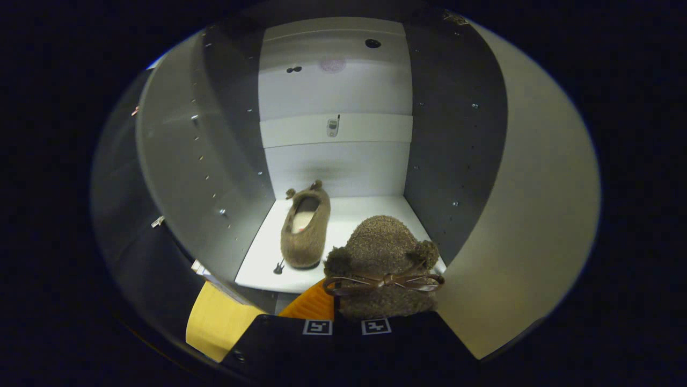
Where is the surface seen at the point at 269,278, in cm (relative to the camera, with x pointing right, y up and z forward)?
(-12.0, -13.8, 22.7)

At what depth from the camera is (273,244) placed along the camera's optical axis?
296mm

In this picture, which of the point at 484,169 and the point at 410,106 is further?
the point at 410,106

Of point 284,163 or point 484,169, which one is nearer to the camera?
point 484,169

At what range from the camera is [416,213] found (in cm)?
37.1

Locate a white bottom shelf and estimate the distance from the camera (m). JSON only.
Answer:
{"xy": [258, 263], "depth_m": 0.252}

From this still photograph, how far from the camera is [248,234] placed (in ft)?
0.949

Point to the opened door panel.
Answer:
[172,161]

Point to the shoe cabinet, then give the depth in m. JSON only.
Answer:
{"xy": [333, 129], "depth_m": 0.352}

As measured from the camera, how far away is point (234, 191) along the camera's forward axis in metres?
0.258

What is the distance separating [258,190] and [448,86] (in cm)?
41.9

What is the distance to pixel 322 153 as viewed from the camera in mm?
385

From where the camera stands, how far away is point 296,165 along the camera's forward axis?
0.401m

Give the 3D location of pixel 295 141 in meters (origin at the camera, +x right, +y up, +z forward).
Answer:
(-0.117, 0.152, 0.364)

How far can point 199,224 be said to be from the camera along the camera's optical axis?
165 mm

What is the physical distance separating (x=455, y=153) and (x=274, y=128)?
0.362 metres

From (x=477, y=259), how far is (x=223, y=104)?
44.2 centimetres

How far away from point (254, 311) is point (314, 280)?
41.2 centimetres

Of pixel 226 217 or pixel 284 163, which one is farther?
pixel 284 163

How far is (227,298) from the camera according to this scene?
1.372 feet

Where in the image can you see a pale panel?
(531, 215)
